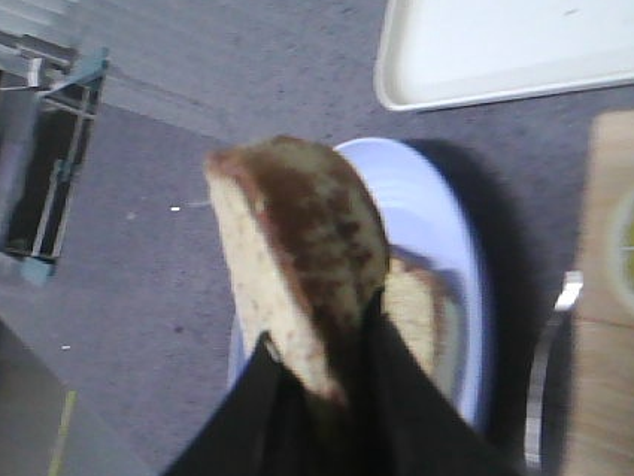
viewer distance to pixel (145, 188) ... 77.6 centimetres
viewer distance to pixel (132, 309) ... 71.6 centimetres
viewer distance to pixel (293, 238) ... 10.0 centimetres
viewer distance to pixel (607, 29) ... 32.0 centimetres
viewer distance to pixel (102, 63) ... 106.1 centimetres
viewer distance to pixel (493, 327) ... 33.5 centimetres
